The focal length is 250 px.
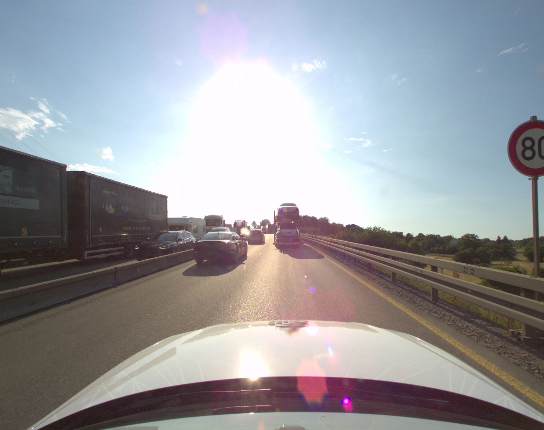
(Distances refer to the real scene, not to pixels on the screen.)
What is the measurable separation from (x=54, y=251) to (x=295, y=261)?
9.48m

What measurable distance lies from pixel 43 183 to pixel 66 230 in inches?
73.1

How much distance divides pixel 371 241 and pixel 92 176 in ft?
239

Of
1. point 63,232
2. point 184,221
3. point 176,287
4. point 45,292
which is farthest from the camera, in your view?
point 184,221

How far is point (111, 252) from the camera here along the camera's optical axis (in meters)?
13.4

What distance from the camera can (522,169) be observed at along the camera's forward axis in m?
3.18

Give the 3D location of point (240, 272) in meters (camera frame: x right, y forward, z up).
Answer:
(-1.09, 8.74, -2.01)

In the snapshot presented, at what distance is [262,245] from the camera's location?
76.3ft

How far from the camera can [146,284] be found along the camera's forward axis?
7125 millimetres

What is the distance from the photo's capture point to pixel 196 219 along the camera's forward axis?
2517cm

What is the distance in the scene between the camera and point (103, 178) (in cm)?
1204

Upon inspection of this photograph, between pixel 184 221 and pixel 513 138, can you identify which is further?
pixel 184 221

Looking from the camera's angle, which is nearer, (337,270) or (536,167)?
(536,167)

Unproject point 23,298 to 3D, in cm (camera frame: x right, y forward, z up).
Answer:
(-455, 473, -152)

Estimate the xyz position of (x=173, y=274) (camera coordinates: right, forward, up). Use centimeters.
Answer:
(-337, 865, -204)

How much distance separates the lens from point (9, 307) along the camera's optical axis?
4.47 metres

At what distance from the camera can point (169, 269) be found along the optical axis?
32.6 ft

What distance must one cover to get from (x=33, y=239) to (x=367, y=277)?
10.9 m

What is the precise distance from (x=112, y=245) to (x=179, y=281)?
8.44 m

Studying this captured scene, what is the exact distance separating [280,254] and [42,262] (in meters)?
10.6

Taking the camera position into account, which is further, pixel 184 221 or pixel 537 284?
pixel 537 284

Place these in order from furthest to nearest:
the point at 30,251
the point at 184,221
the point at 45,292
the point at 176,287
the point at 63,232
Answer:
the point at 184,221 > the point at 63,232 > the point at 30,251 > the point at 176,287 > the point at 45,292

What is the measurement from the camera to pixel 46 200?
920cm
